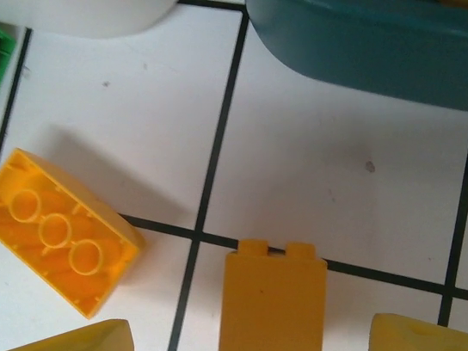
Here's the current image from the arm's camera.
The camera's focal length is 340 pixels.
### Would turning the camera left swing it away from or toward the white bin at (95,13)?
toward

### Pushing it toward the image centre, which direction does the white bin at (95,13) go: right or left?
right

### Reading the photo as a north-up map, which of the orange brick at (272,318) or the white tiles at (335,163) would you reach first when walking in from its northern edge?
the white tiles

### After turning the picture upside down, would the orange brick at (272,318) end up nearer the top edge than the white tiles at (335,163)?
yes

